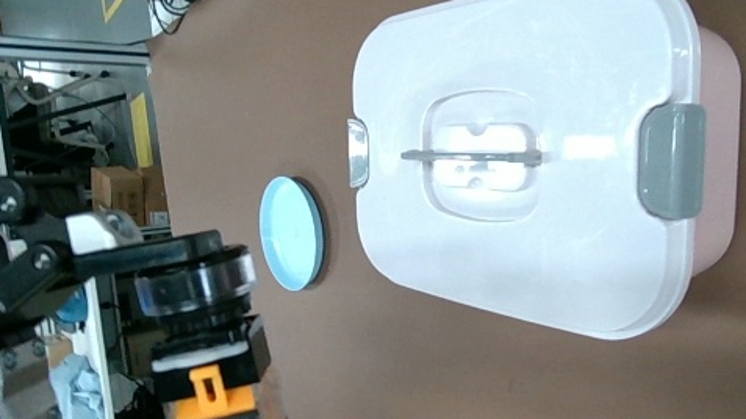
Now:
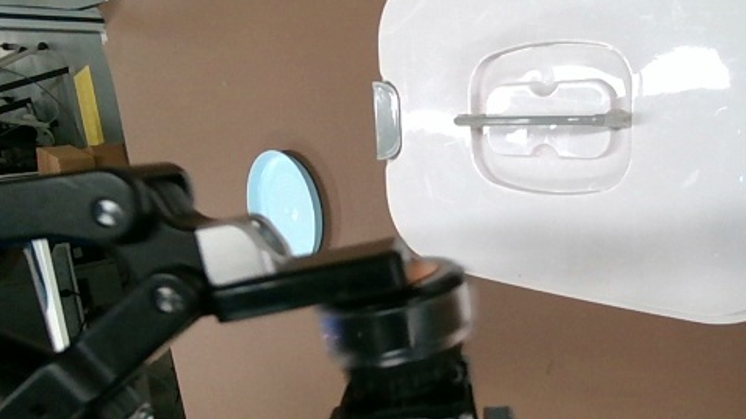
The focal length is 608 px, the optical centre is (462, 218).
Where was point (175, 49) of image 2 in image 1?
[207, 82]
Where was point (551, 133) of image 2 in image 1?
[482, 168]
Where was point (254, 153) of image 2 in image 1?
[268, 179]
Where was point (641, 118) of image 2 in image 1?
[549, 157]
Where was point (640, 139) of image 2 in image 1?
[548, 176]
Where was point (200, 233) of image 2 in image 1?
[68, 220]
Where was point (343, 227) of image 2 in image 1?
[340, 247]
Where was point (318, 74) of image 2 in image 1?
[324, 109]
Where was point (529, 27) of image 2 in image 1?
[465, 76]
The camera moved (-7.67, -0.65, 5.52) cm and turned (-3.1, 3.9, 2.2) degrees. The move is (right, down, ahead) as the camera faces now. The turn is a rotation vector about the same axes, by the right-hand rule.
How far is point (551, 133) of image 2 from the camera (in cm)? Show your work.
Same point in image 1: (482, 168)
Lens distortion: small
Without the rotation = (482, 168) rotated by (3.1, -3.9, -2.2) degrees = (438, 135)
Parallax in x = 438 − 551 = -113 px
Pixels from centre = 438 − 462 = -24 px
Depth = (focal length × move right − pixels from centre × move ahead) / parallax = (608 × (-7.67) − (-24) × 5.52) / (-113) = (-4663.36 − (-132.48)) / (-113) = -4530.88 / (-113) = 40.1 cm
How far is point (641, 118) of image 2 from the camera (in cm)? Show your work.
Same point in image 1: (549, 157)
Lens distortion: small
Without the rotation = (549, 157) rotated by (3.1, -3.9, -2.2) degrees = (505, 122)
Parallax in x = 505 − 641 = -136 px
Pixels from centre = 505 − 462 = 43 px
Depth = (focal length × move right − pixels from centre × move ahead) / parallax = (608 × (-7.67) − 43 × 5.52) / (-136) = (-4663.36 − 237.36) / (-136) = -4900.72 / (-136) = 36.0 cm
